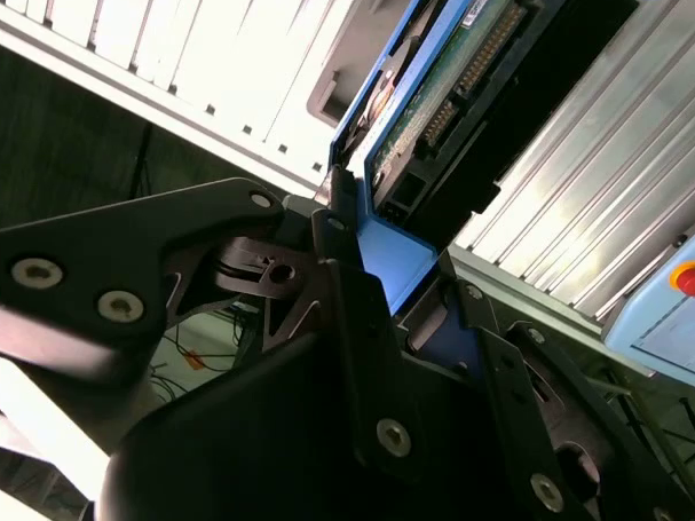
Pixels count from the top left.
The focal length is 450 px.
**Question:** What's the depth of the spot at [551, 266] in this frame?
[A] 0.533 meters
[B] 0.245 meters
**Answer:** [A]

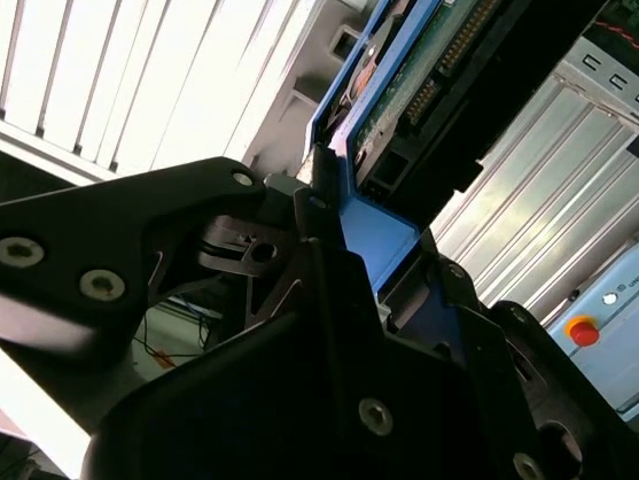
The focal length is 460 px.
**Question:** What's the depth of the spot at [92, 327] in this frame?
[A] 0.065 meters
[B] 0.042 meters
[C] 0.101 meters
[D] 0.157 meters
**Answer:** [A]

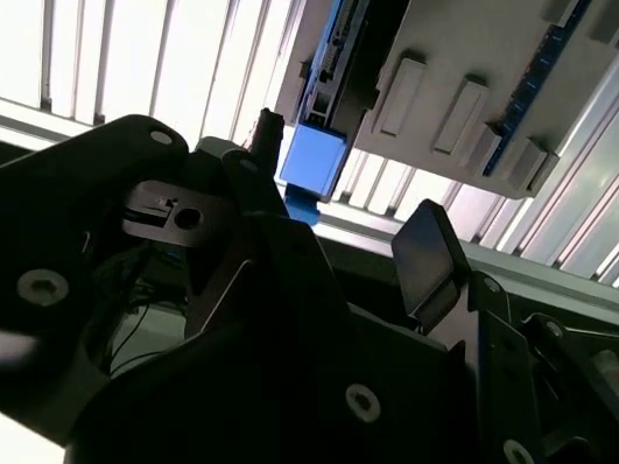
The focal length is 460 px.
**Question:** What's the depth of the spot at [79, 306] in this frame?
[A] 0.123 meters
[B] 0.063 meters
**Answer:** [B]

